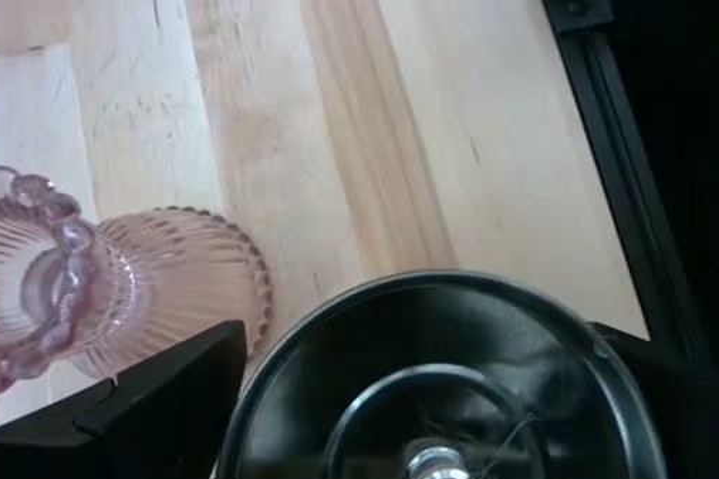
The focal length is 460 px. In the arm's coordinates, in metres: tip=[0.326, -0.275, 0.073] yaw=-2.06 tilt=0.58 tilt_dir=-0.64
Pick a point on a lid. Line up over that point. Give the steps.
Lid: pixel (442, 397)
Spot straight below the gripper: (414, 340)
Gap right in the image ≈ -0.001 m
Gap up in the image ≈ -0.012 m
Image right, in the arm's axes = (cos(yaw), sin(yaw)) = (cos(-2.06), sin(-2.06)) = (-0.470, -0.883)
Image up, in the arm's axes = (-sin(yaw), cos(yaw)) = (0.883, -0.470)
Move = gap right × image right + gap up × image up = -0.001 × (-0.470, -0.883) + (-0.012) × (0.883, -0.470) = (-0.010, 0.007) m
New position = tip + move = (0.326, -0.275) + (-0.010, 0.007) = (0.316, -0.268) m
Length of the move = √((-0.010)² + 0.007²) = 0.012 m
Lined up to begin with (within 0.02 m)? 0.012 < 0.02, so yes
